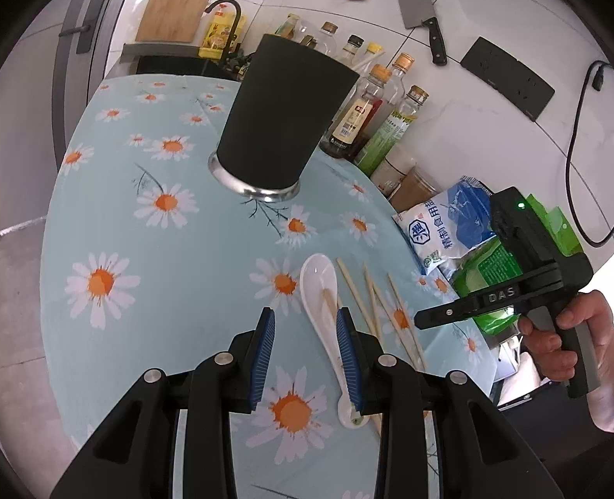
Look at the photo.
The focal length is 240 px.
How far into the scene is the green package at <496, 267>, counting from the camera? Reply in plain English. About 28.9cm.
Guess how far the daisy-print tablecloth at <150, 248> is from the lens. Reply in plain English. 15.9cm.
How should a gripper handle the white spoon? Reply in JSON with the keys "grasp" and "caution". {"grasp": "close gently around the middle of the handle", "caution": "avoid dropping or knocking it, as it may chip"}
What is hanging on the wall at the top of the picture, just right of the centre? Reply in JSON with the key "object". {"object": "cleaver with a black handle"}
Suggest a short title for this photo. Gripper Over a Floral Kitchen Counter
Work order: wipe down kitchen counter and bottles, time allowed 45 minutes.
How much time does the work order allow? 45 minutes
